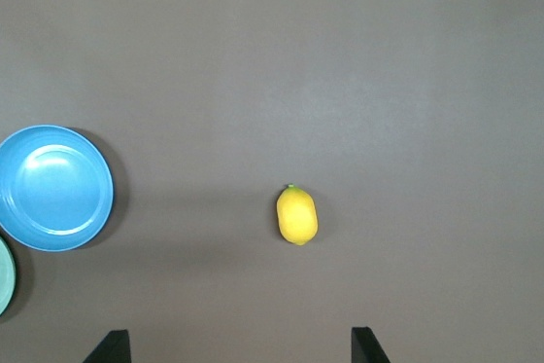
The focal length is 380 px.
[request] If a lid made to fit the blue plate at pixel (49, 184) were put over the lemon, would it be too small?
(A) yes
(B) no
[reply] (B) no
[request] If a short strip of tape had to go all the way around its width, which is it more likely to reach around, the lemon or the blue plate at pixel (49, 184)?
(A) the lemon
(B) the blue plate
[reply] (A) the lemon
